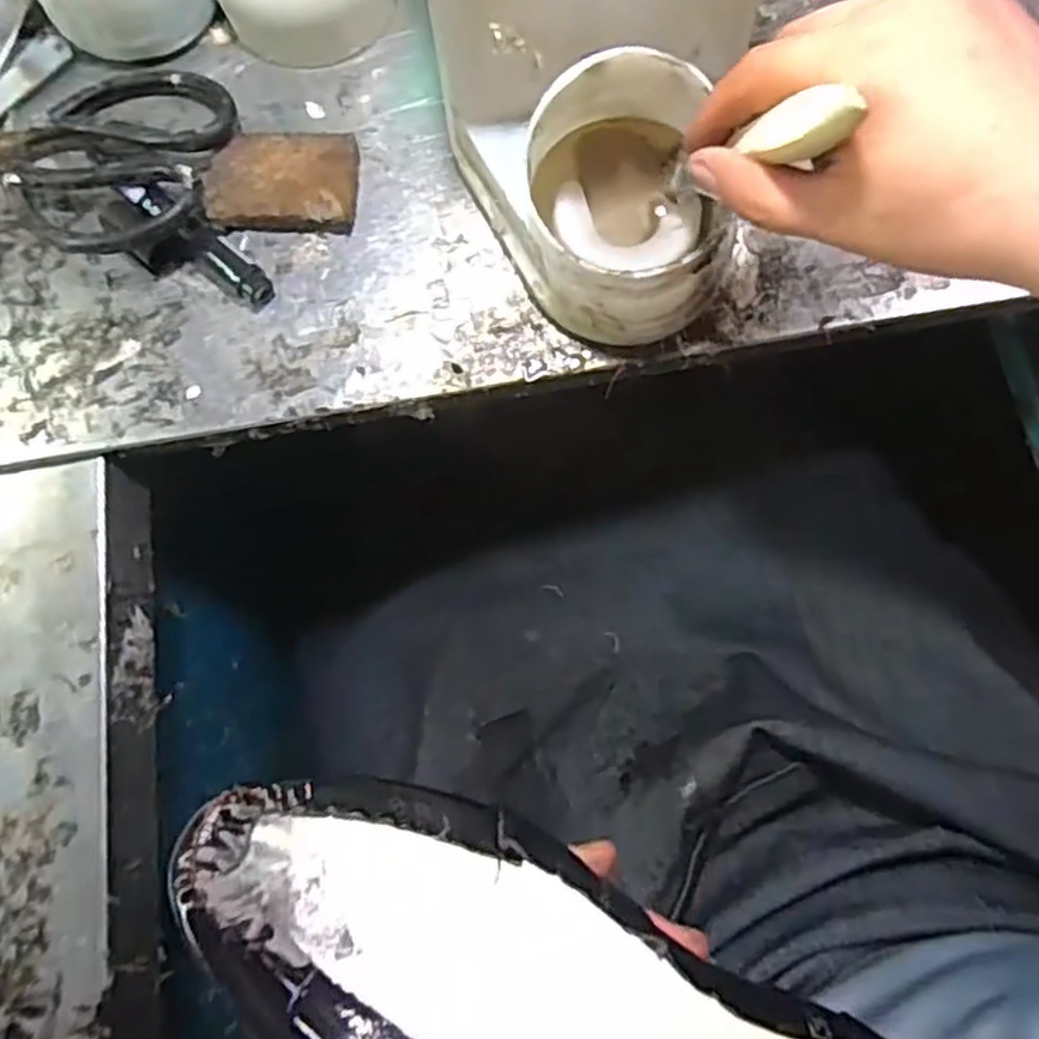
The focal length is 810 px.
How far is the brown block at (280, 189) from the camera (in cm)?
39.9
